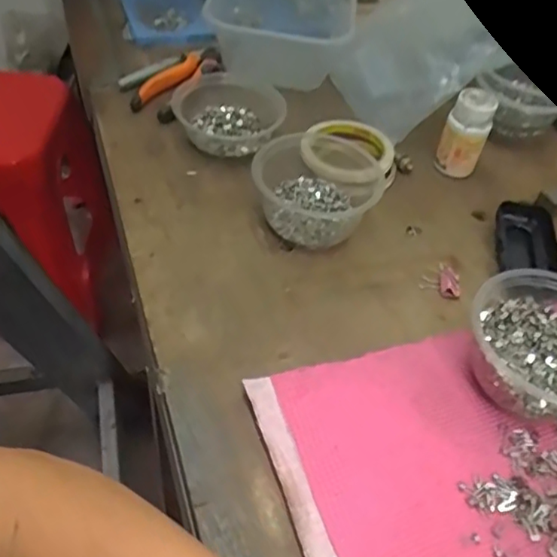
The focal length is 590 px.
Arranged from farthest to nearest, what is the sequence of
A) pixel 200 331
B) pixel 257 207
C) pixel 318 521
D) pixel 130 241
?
pixel 257 207, pixel 130 241, pixel 200 331, pixel 318 521

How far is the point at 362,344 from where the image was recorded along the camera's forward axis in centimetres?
47.6

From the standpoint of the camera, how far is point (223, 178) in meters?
0.60

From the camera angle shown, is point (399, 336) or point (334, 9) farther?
point (334, 9)

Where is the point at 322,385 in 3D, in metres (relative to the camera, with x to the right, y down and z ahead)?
(0.032, 0.078, 0.436)

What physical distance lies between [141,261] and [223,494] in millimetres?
216

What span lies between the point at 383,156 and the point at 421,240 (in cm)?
10.7

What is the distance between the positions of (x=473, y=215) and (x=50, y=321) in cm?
76.0

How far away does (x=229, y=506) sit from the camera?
385mm

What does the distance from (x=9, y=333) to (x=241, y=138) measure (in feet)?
2.10

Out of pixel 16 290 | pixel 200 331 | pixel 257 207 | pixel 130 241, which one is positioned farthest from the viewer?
pixel 16 290

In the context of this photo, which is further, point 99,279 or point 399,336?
point 99,279

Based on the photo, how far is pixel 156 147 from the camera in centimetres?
63.4

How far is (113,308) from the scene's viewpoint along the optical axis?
123.1cm

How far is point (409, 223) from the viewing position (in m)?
0.58

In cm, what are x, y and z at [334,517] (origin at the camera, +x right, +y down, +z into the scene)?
(3.5, 15.0, 37.3)

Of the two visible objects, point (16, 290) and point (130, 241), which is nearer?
point (130, 241)

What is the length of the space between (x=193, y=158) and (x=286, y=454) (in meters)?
0.34

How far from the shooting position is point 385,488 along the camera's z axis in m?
0.39

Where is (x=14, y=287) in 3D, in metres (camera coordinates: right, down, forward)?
(-0.375, 0.012, 0.846)

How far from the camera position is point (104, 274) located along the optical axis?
118.1cm

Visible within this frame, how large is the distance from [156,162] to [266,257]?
17.9cm

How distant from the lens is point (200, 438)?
16.31 inches
